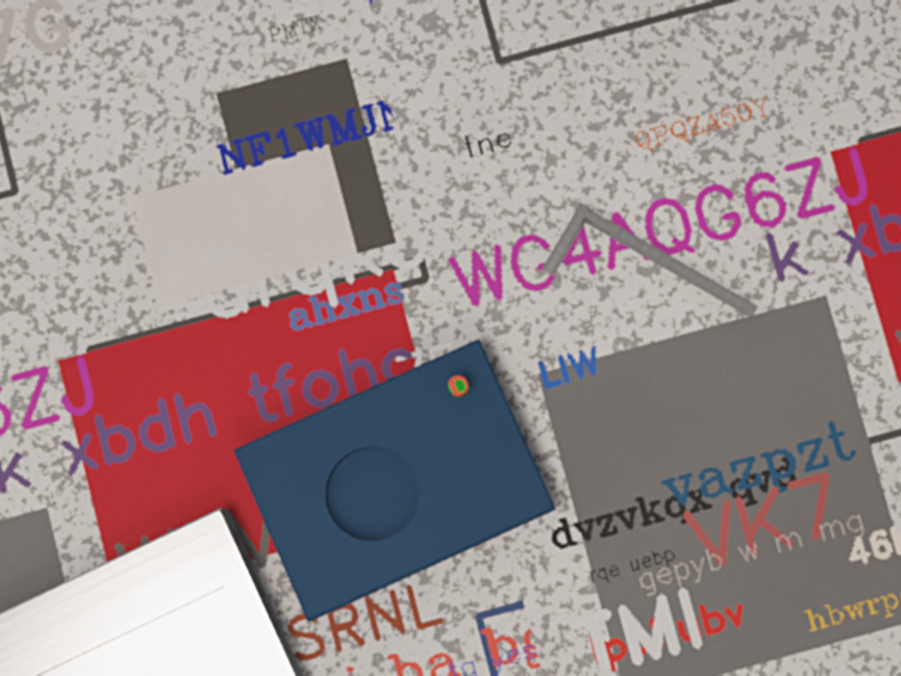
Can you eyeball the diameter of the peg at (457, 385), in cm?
0.4 cm

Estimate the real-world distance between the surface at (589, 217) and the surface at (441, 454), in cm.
6.5 cm

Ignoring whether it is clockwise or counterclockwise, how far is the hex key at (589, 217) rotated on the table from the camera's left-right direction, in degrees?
31°

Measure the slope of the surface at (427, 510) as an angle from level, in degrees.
0°

